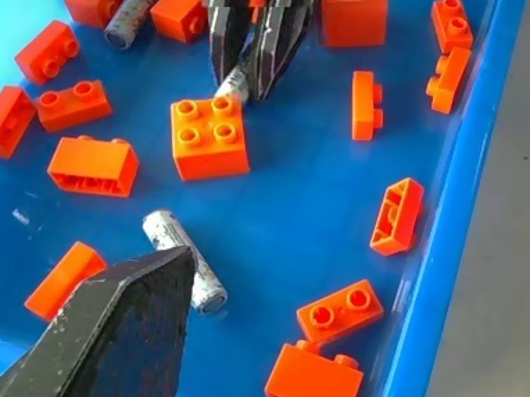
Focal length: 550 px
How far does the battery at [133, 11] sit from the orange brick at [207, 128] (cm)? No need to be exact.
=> 9 cm.
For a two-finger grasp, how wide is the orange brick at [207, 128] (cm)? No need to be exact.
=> 3 cm.
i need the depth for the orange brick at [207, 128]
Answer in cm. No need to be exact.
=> 23 cm.
